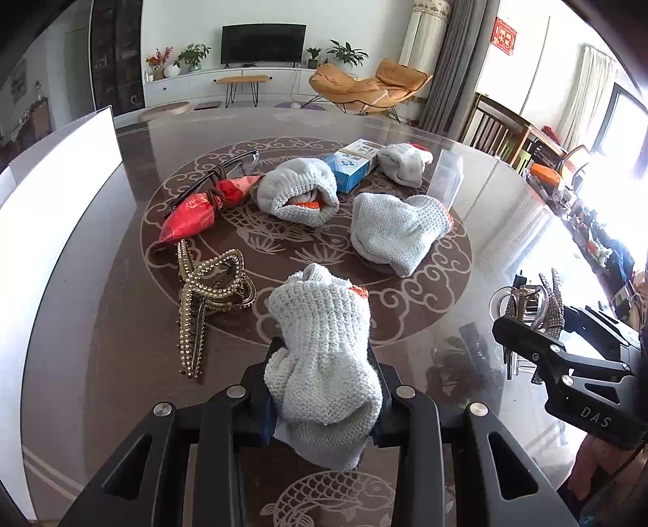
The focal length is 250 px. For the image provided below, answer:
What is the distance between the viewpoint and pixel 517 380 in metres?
0.153

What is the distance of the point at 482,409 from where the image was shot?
0.062 meters

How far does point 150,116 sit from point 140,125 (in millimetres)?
2310

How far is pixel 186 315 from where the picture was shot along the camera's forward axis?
5.11 inches

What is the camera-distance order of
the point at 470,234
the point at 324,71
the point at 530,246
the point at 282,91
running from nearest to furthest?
the point at 470,234 → the point at 530,246 → the point at 324,71 → the point at 282,91

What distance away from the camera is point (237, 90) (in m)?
1.953

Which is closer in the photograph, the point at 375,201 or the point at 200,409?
the point at 200,409

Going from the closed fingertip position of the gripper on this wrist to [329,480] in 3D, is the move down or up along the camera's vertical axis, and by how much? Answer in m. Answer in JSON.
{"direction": "down", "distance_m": 0.076}

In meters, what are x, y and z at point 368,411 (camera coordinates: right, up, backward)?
(0.017, -0.042, -0.072)

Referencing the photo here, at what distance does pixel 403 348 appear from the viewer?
0.533 feet

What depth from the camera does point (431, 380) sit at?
0.150 metres

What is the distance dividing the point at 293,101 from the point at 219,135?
2.461 meters

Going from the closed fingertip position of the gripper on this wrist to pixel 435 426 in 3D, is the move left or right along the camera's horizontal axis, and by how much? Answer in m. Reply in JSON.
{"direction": "right", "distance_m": 0.035}

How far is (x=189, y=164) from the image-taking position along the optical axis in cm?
27.1

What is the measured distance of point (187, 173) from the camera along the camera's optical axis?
25.7 cm

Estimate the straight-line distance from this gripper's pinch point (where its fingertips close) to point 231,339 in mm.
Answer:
58

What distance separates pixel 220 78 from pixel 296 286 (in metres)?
2.903

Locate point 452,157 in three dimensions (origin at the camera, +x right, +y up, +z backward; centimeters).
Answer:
(17.3, 15.9, -25.7)

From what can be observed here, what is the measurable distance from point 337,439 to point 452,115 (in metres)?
2.781

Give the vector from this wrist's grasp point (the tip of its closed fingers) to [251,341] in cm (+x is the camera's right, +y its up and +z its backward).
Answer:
(-4.2, -0.3, -2.2)

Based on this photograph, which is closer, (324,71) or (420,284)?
(420,284)

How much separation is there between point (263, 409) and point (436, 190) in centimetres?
27.4

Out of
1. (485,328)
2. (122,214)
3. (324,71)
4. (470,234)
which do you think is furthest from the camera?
(324,71)

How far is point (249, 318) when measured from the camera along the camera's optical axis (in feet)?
0.529

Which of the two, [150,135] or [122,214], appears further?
[150,135]

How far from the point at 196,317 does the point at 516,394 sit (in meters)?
0.260

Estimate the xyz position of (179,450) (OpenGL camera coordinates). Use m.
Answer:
(-0.043, -0.053, -0.056)
